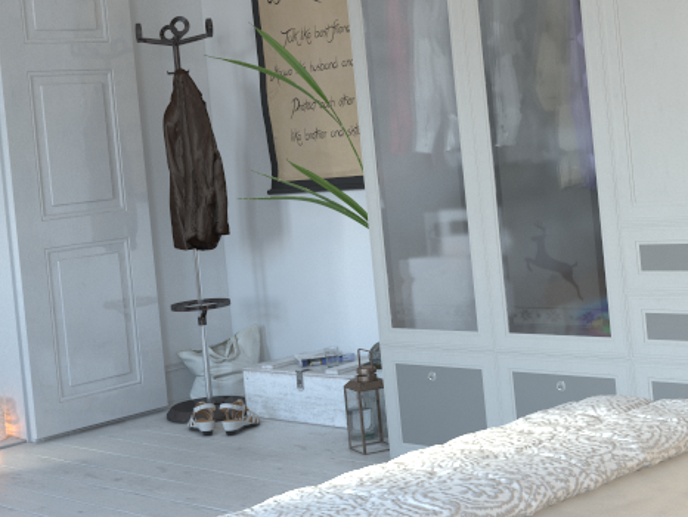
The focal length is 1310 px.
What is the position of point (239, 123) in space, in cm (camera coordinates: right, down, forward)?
(-47, -61, 586)

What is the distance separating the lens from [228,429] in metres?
5.07

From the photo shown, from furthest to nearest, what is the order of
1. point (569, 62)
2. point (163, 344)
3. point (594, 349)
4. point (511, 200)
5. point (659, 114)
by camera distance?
point (511, 200)
point (569, 62)
point (163, 344)
point (594, 349)
point (659, 114)

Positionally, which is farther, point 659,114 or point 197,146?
point 197,146

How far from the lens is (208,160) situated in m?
5.32

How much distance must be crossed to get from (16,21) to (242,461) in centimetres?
198

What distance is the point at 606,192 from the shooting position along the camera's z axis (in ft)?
12.2

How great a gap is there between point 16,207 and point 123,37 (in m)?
0.90

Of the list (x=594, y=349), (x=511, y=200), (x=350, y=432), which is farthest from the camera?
(x=511, y=200)

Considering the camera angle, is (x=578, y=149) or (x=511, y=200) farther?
(x=511, y=200)

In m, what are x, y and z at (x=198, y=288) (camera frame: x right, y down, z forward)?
(-0.61, 0.13, 5.50)

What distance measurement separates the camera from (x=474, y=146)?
4013 millimetres

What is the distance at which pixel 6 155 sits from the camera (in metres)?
5.14

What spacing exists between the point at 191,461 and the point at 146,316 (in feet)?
3.50

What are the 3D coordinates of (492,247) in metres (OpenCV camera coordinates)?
(0.45, -0.04, 4.02)

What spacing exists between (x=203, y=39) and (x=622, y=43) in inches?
90.8

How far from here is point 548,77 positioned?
6.34m

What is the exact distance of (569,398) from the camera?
3.90 m

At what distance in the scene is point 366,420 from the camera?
15.0 ft

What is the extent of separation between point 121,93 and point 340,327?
1.36m

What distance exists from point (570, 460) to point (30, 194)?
373 centimetres

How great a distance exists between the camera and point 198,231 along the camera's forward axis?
5.34 meters

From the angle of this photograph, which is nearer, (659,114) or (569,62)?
(659,114)
